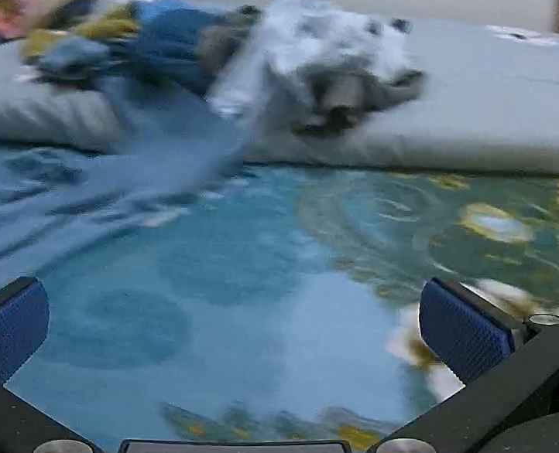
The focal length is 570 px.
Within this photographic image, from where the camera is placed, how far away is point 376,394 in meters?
0.350

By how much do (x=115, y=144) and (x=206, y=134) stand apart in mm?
112

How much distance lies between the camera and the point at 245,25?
2.292 ft

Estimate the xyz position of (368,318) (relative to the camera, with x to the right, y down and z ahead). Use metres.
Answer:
(0.066, 0.068, 0.420)

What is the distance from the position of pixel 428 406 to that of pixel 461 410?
0.293 m

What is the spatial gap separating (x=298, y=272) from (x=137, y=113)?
0.313 meters

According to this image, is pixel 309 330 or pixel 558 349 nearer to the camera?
pixel 558 349

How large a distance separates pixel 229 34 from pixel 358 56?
6.37 inches

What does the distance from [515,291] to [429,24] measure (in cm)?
107.4

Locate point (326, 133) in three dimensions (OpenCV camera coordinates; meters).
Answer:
(0.054, -0.105, 0.655)

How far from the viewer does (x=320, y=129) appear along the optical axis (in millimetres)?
655

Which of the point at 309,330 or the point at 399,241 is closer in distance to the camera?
the point at 309,330

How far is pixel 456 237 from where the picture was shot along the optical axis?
532mm

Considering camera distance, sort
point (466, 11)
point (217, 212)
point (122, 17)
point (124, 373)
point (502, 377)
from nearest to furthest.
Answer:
1. point (502, 377)
2. point (124, 373)
3. point (217, 212)
4. point (122, 17)
5. point (466, 11)

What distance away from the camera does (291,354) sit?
385mm

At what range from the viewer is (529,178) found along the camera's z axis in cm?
66.5

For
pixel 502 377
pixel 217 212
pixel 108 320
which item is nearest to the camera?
pixel 502 377

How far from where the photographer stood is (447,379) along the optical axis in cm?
36.2

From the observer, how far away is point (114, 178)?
0.614 m

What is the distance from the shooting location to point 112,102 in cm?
66.8

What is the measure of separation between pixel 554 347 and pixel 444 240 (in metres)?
0.457

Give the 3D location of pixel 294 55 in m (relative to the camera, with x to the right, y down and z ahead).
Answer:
(0.019, -0.197, 0.650)

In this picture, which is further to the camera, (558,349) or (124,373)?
(124,373)
